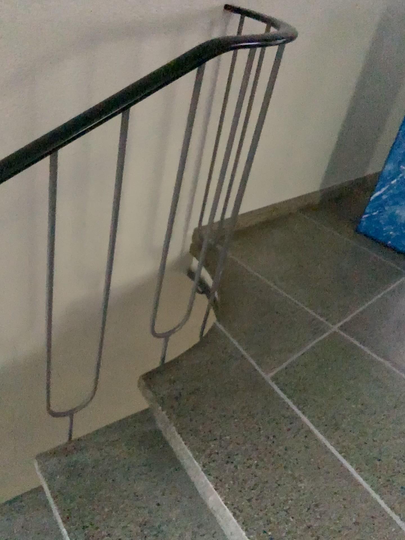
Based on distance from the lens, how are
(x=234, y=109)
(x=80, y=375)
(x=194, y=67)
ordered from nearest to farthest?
1. (x=194, y=67)
2. (x=234, y=109)
3. (x=80, y=375)

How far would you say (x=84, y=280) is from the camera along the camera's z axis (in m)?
1.68

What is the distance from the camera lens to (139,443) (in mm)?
1332

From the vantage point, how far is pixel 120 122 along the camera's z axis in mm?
919

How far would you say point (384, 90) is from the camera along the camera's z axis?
2559 millimetres

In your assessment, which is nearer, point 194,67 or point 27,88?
point 194,67

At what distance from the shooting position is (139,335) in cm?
208

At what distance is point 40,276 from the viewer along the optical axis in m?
1.50

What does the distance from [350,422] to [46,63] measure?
50.8 inches

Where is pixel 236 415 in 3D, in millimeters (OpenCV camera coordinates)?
(97, 425, 1272)

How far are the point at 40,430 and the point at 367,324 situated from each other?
141cm

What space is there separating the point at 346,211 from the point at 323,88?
776 mm

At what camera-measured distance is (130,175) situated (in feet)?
5.26

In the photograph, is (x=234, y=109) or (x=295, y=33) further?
(x=295, y=33)

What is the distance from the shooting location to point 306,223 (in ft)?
7.83

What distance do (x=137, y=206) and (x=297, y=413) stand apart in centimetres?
91

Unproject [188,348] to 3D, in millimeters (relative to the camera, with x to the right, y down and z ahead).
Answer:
(-47, 282, 1523)

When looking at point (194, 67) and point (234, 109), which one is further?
point (234, 109)

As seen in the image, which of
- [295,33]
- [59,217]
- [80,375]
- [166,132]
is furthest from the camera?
[80,375]

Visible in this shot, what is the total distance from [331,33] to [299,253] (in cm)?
96

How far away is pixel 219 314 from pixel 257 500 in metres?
0.67

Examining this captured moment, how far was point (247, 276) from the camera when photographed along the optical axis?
6.03 ft

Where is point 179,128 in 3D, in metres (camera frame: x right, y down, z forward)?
(-0.08, -0.48, 1.59)
